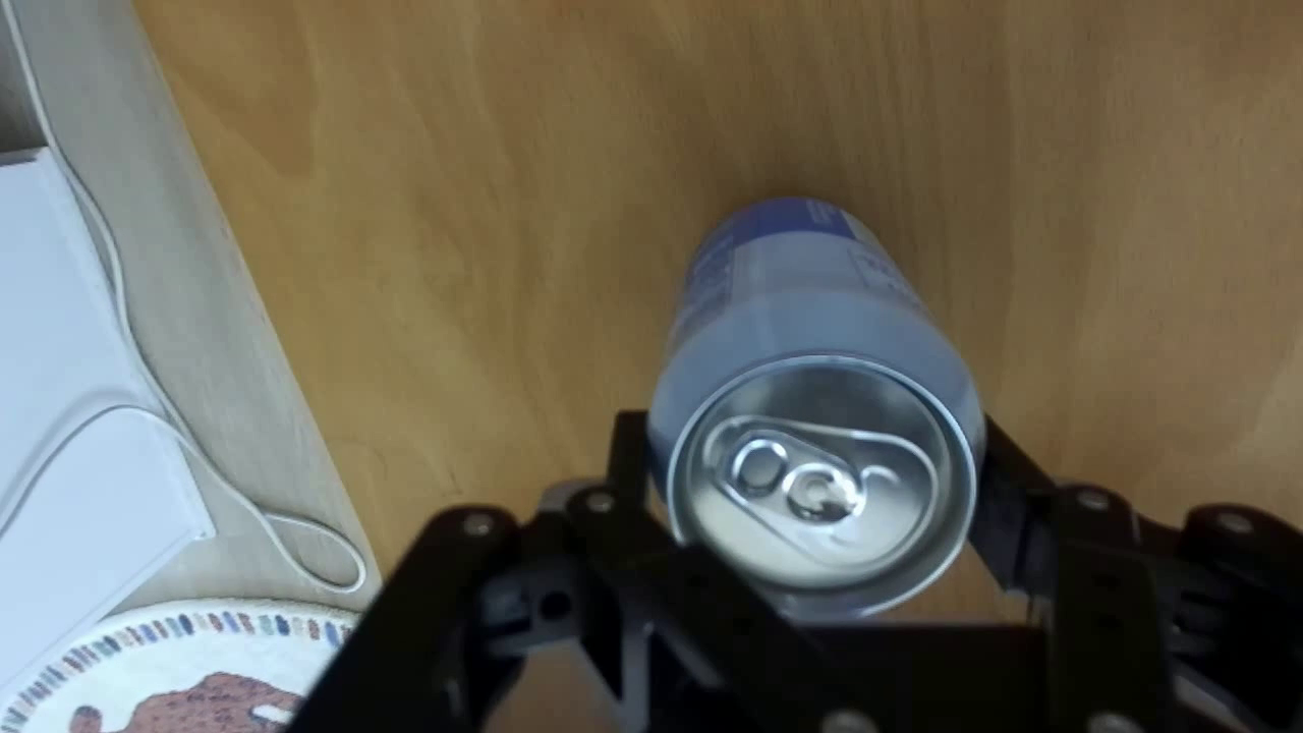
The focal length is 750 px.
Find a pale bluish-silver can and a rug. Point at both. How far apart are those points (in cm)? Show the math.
Pale bluish-silver can: at (814, 315), depth ≈ 14.4 cm
Rug: at (234, 673), depth ≈ 105.2 cm
Gap across the image ≈ 76.6 cm
Depth gap = 105.2 - 14.4 = 90.8 cm
Distance = √(gap across the image² + depth gap²) = √(76.6² + 90.8²) = 118.8 cm
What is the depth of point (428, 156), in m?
0.236
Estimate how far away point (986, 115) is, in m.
0.218
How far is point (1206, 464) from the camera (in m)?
0.254
